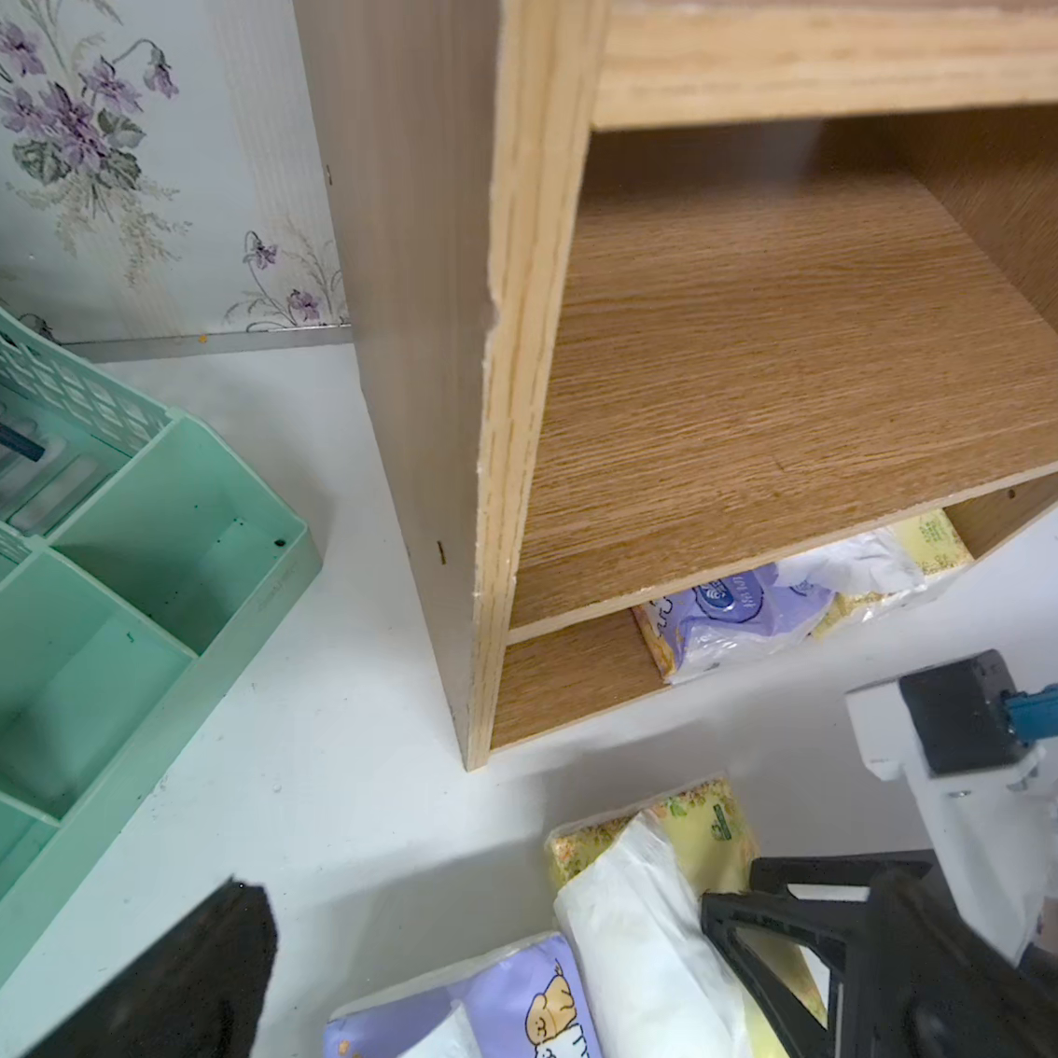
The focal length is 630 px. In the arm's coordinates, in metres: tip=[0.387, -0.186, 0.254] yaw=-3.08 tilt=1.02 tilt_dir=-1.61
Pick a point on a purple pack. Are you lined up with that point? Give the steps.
Purple pack: pixel (517, 989)
Where the gripper would land, going straight down: (492, 939)
Gap right in the picture ≈ 0.008 m
Gap up in the picture ≈ -0.017 m
Picture right, in the arm's axes = (cos(yaw), sin(yaw)) = (cos(-3.08), sin(-3.08)) = (-0.998, -0.062)
Picture up, in the arm's axes = (-sin(yaw), cos(yaw)) = (0.062, -0.998)
Move = gap right * picture right + gap up * picture up = 0.008 * (-0.998, -0.062) + (-0.017) * (0.062, -0.998) = (-0.009, 0.016) m
New position = tip + move = (0.387, -0.186) + (-0.009, 0.016) = (0.378, -0.170) m
Distance to move = sqrt((-0.009)^2 + 0.016^2) = 0.018 m
Lined up (within 0.02 m)? 0.018 < 0.02, so yes
